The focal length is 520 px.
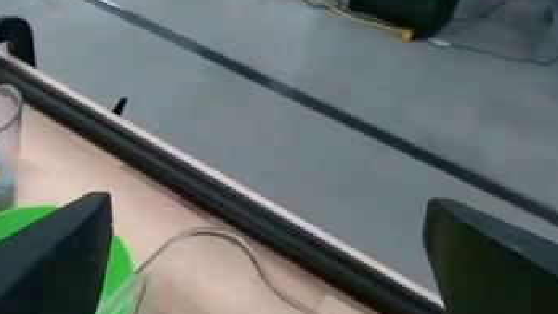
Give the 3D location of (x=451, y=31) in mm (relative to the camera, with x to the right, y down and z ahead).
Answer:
(941, -699, 2949)

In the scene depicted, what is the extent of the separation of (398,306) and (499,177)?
1.826 metres

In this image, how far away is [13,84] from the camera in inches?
18.89

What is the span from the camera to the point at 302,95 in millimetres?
2177

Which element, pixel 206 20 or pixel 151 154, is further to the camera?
pixel 206 20

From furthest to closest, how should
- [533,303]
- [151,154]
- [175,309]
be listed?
1. [151,154]
2. [175,309]
3. [533,303]

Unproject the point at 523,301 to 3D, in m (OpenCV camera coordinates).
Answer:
(0.035, 0.021, 0.081)

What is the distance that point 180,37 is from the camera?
230.7cm

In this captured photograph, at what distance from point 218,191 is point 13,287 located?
370mm

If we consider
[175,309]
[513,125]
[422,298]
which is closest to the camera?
[175,309]

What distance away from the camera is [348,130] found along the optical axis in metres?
2.066

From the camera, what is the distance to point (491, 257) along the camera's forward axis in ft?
0.286

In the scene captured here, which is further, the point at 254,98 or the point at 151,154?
the point at 254,98

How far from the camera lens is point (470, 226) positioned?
0.093 meters

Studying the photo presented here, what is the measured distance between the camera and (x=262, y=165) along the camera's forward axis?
1.806 m

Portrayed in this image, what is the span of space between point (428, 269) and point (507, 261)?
5.359 feet

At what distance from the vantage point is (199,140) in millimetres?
1835

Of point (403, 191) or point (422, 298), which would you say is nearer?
point (422, 298)

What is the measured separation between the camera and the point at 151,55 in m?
2.166

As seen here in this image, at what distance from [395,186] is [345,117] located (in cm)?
38.2

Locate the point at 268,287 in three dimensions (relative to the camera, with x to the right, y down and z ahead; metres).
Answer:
(-0.009, 0.098, 0.398)

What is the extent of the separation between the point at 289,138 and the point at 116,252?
5.316ft

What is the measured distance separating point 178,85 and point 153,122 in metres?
0.258
